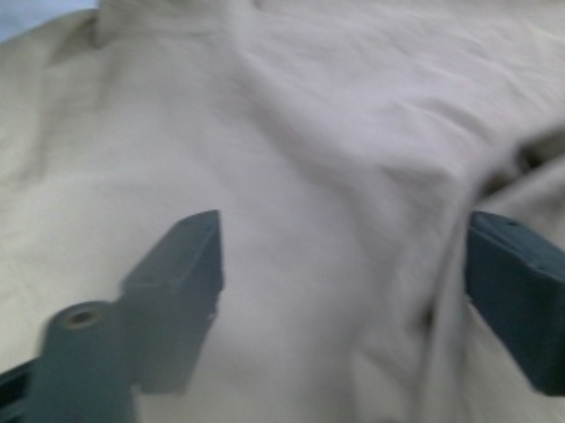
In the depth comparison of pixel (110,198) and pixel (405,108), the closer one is pixel (110,198).
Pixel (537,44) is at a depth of 240 millimeters.
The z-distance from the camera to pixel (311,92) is 210 millimeters.
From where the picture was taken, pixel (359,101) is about 206 millimeters away.
